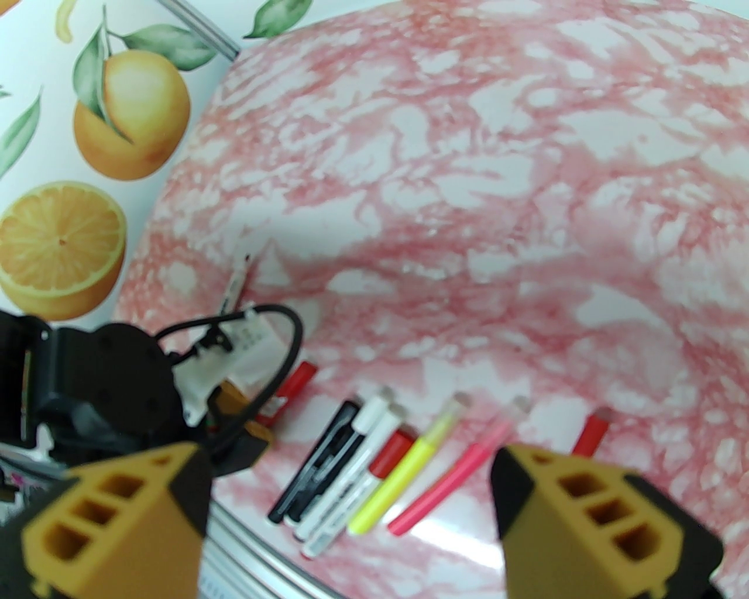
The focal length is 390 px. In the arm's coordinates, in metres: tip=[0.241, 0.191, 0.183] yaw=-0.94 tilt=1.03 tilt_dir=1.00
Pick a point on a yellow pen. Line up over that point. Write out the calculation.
Yellow pen: pixel (409, 468)
Spot straight below the gripper: (497, 455)
Gap right in the image ≈ -0.060 m
Gap up in the image ≈ -0.004 m
Image right, in the arm's axes = (cos(yaw), sin(yaw)) = (cos(-0.94), sin(-0.94)) = (0.590, -0.808)
Image up, in the arm's axes = (-sin(yaw), cos(yaw)) = (0.808, 0.590)
Move = gap right × image right + gap up × image up = -0.060 × (0.590, -0.808) + (-0.004) × (0.808, 0.590) = (-0.039, 0.046) m
Goal = tip + move = (0.241, 0.191) + (-0.039, 0.046) = (0.202, 0.237) m
Length of the move = √((-0.039)² + 0.046²) = 0.060 m
Lined up already (within 0.02 m)? 0.060 ≥ 0.02, so no
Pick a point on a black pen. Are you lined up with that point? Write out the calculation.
Black pen: pixel (313, 463)
Spot straight below the gripper: (497, 455)
Gap right in the image ≈ -0.143 m
Gap up in the image ≈ 0.001 m
Image right, in the arm's axes = (cos(yaw), sin(yaw)) = (cos(-0.94), sin(-0.94)) = (0.590, -0.808)
Image up, in the arm's axes = (-sin(yaw), cos(yaw)) = (0.808, 0.590)
Move = gap right × image right + gap up × image up = -0.143 × (0.590, -0.808) + 0.001 × (0.808, 0.590) = (-0.084, 0.116) m
Goal = tip + move = (0.241, 0.191) + (-0.084, 0.116) = (0.157, 0.307) m
Length of the move = √((-0.084)² + 0.116²) = 0.143 m
Lined up (within 0.02 m)? 0.143 ≥ 0.02, so no
